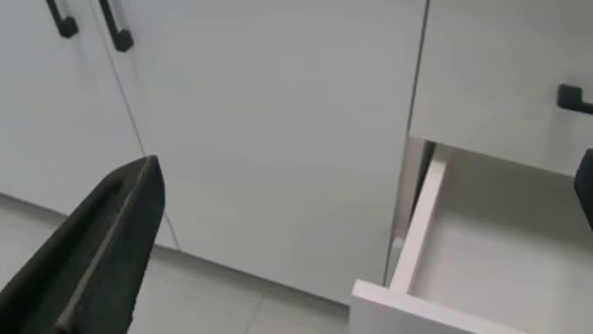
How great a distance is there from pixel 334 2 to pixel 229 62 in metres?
0.161

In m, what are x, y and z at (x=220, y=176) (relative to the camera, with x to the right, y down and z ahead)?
(-0.109, 0.014, 0.825)

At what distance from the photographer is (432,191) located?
24.84 inches

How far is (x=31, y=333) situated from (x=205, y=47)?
596mm

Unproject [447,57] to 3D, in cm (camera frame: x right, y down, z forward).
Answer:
(14.5, -10.5, 54.7)

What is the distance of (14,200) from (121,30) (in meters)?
0.751

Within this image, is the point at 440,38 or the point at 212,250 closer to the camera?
the point at 440,38

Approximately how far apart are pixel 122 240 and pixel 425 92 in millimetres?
516

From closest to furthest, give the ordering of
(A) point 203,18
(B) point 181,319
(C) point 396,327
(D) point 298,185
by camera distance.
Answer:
(C) point 396,327 → (A) point 203,18 → (D) point 298,185 → (B) point 181,319

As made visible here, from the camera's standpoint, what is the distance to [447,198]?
31.16 inches

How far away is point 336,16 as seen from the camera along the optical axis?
560mm

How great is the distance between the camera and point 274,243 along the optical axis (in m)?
0.906

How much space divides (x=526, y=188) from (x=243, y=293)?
22.60 inches

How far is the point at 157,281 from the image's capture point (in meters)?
1.131

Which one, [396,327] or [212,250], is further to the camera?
[212,250]

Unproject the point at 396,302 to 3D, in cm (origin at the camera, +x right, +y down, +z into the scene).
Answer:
(8.8, 12.0, 49.9)

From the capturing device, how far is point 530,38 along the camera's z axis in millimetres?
498

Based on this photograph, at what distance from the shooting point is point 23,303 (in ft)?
0.287

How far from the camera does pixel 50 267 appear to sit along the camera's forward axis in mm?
94

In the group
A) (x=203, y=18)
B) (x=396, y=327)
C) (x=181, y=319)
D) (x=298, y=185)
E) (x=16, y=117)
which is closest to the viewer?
(x=396, y=327)

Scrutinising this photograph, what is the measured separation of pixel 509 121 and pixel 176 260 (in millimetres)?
780

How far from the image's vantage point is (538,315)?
2.201 feet

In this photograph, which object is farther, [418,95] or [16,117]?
[16,117]
